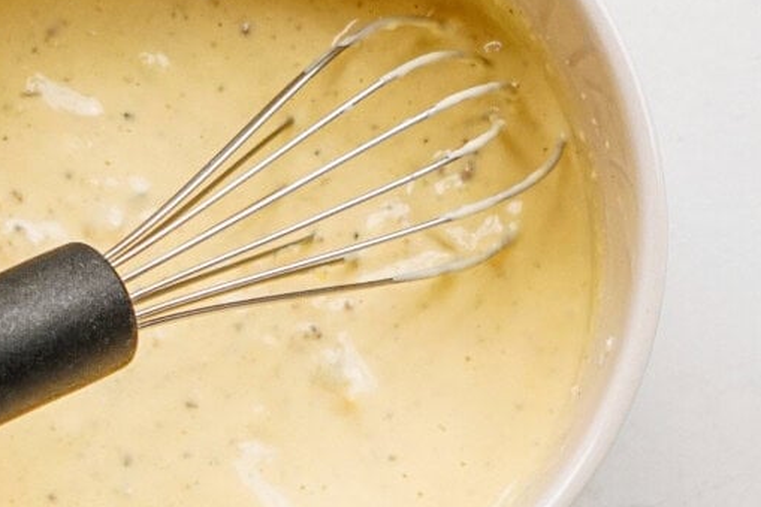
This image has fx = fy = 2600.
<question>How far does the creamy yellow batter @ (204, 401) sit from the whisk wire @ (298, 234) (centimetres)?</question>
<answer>4.1 centimeters.</answer>
